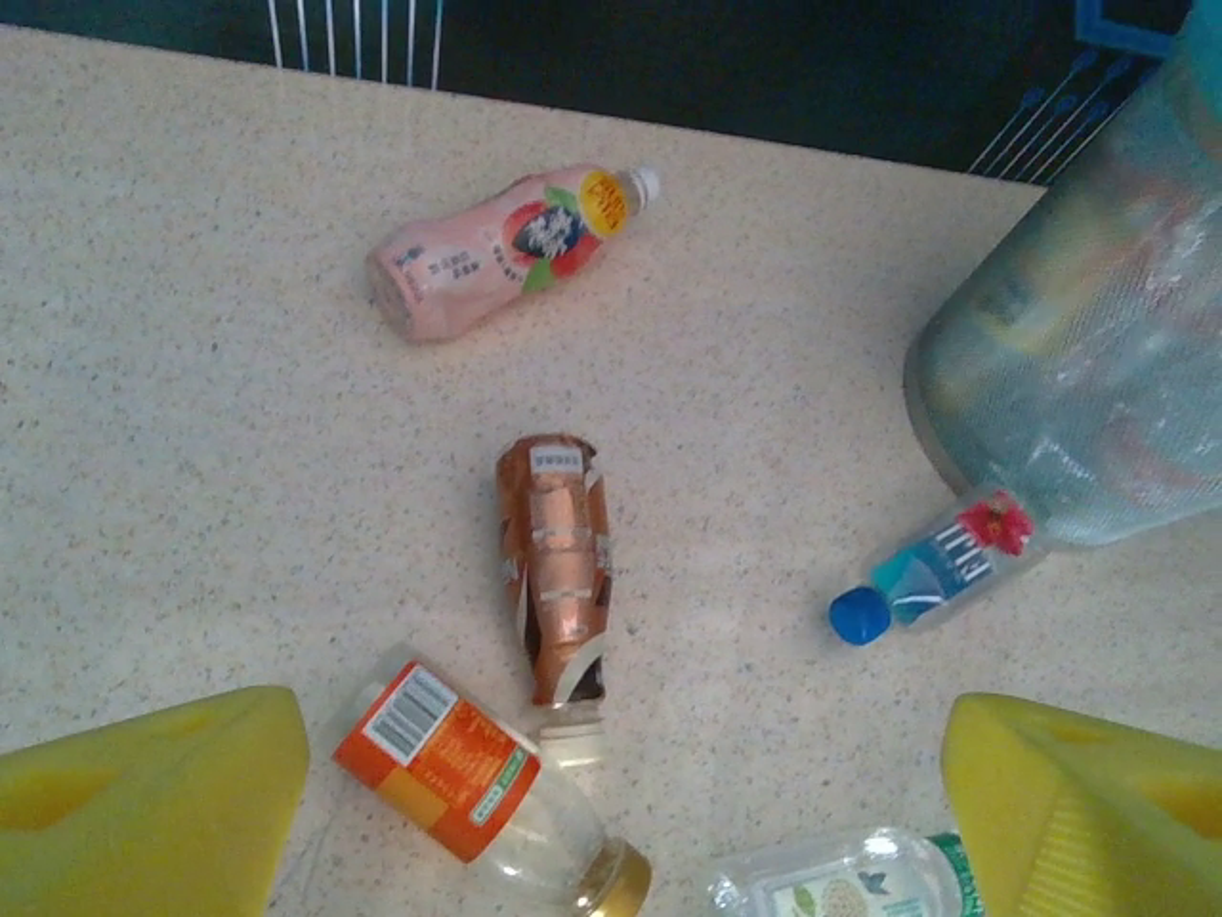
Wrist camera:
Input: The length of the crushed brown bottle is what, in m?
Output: Estimated 0.164 m.
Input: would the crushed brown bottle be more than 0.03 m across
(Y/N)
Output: Y
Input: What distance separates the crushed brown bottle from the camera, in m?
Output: I'd estimate 0.369 m.
